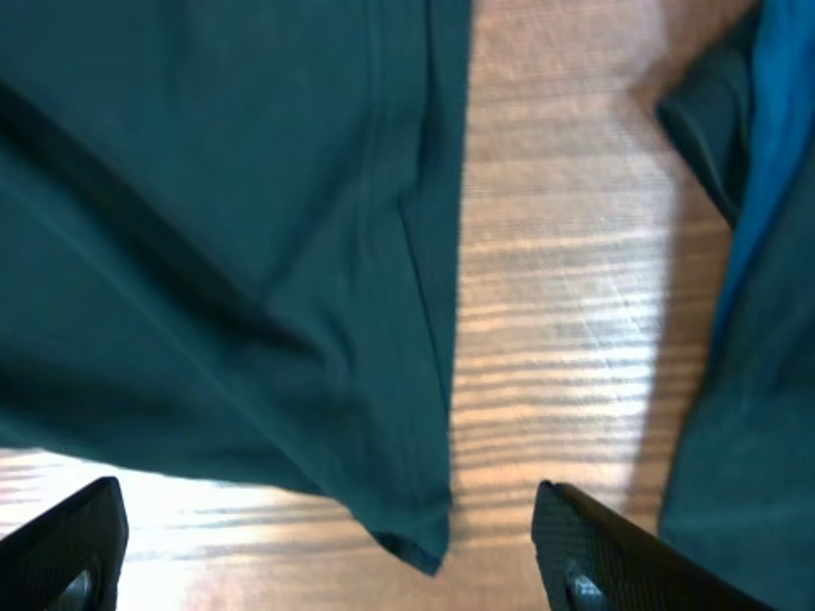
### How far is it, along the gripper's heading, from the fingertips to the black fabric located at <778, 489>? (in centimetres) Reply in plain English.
The axial distance from the jaws to the black fabric located at <778, 489> is 10.1 centimetres.

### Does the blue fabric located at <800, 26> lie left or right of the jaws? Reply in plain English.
From the hand's current position, the blue fabric located at <800, 26> is to the right.

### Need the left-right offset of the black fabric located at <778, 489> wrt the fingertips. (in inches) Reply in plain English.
Measured left/right from the fingertips, the black fabric located at <778, 489> sits 7.0 inches right.

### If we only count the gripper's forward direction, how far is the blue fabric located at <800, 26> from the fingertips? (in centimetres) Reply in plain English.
In the pointing direction, the distance still to close between the jaws and the blue fabric located at <800, 26> is 10.0 centimetres.

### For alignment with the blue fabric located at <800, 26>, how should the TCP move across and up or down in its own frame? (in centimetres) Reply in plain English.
To center the blue fabric located at <800, 26> on the tool axis, the gripper moves 12.8 centimetres right and 7.8 centimetres up.

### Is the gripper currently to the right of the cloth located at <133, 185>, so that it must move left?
Yes

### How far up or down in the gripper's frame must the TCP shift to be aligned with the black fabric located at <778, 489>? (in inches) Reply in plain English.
The TCP, moving up or down in gripper coordinates to center on the black fabric located at <778, 489>, needs to go 3.6 inches down.

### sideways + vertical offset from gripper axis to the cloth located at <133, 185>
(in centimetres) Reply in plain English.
To line the gripper up with the cloth located at <133, 185> in its own frame, it should move 8.1 centimetres left and 2.5 centimetres up.

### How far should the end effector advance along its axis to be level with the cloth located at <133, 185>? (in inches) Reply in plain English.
Depth-wise, along the approach, the cloth located at <133, 185> lies in front of the fingers by 5.4 inches.

